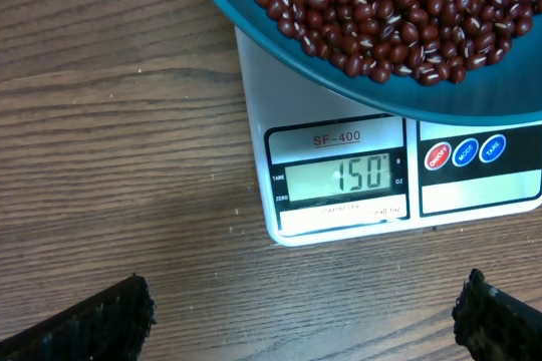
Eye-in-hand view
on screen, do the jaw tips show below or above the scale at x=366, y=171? below
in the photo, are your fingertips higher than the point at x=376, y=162 no
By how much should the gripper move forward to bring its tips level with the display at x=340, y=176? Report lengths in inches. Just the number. 3.0
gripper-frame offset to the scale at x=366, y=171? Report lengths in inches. 1.1 to the right, 0.2 up, 3.1 forward
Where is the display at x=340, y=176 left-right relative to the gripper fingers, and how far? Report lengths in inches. 0.6 to the right
